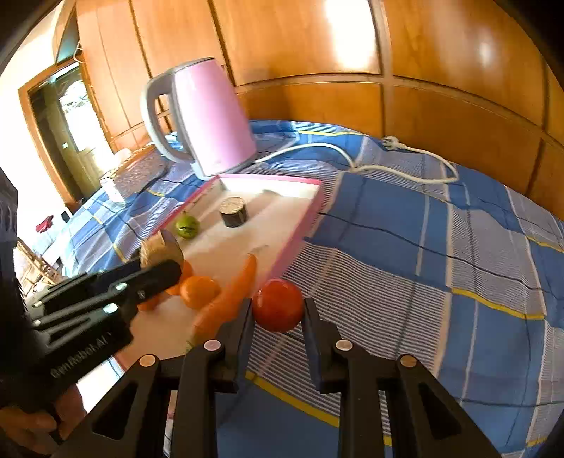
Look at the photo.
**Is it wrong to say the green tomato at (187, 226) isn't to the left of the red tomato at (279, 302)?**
yes

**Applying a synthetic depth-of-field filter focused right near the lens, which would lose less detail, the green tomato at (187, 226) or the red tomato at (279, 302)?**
the red tomato

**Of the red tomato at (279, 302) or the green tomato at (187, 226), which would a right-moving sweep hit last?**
the red tomato

